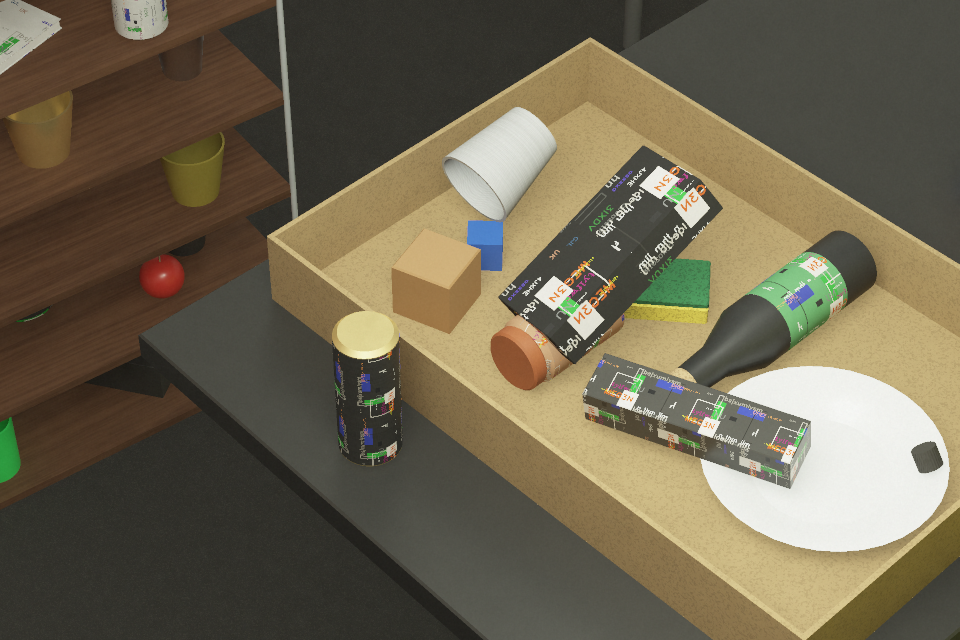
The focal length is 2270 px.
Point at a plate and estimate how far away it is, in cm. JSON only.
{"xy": [841, 465], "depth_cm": 185.0}
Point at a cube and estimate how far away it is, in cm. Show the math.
Pixel: (436, 280)
Opposite edges: (419, 322), (452, 239)
Size in the image = √((452 - 419)² + (322 - 239)²) = 89 px
Physical size ≈ 7.7 cm
Depth = focal length × physical size / size in the image = 2270 × 7.7 / 89 = 196.4 cm
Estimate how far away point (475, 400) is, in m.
1.818
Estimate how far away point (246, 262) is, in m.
3.069
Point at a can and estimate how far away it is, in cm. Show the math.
Pixel: (367, 388)
Opposite edges: (335, 389), (400, 387)
Size in the image = √((400 - 335)² + (389 - 387)²) = 65 px
Physical size ≈ 5.2 cm
Depth = focal length × physical size / size in the image = 2270 × 5.2 / 65 = 181.6 cm
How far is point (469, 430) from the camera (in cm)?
185.1
